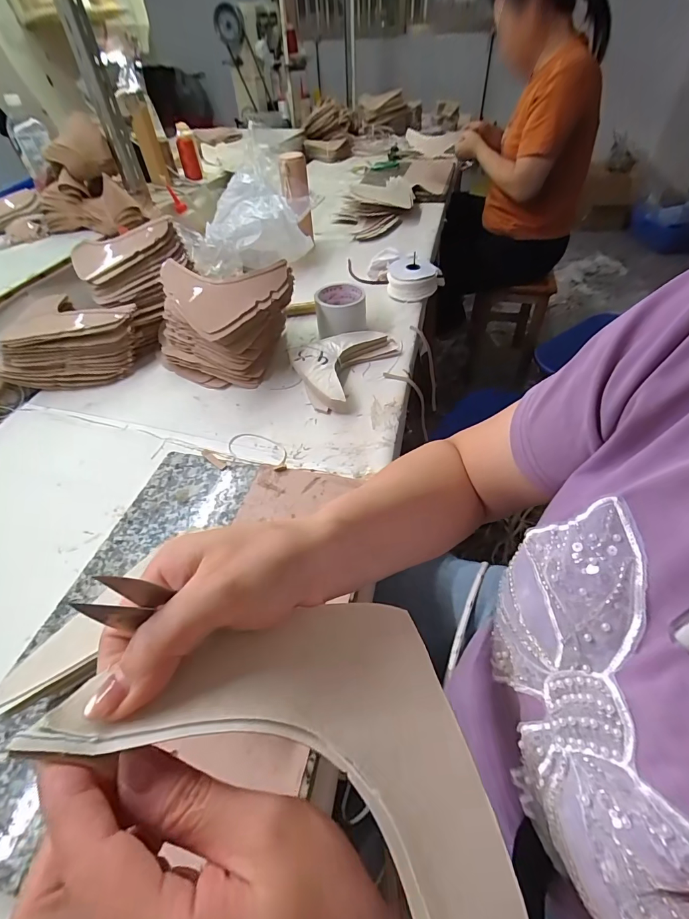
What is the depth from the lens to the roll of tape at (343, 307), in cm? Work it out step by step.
Edge pixels: (340, 283), (340, 335)
True span across the line of sight ≈ 9.5 cm
Apparent span = 335 − 283 = 52 px
Focal length ≈ 400 px
Depth = focal length × true span ÷ apparent span = 400 × 9.5 ÷ 52 = 73.1 cm
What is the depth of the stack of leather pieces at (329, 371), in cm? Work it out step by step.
Edge pixels: (290, 353), (400, 353)
True span across the line of sight ≈ 18.4 cm
Apparent span = 400 − 290 = 110 px
Depth = focal length × true span ÷ apparent span = 400 × 18.4 ÷ 110 = 66.9 cm
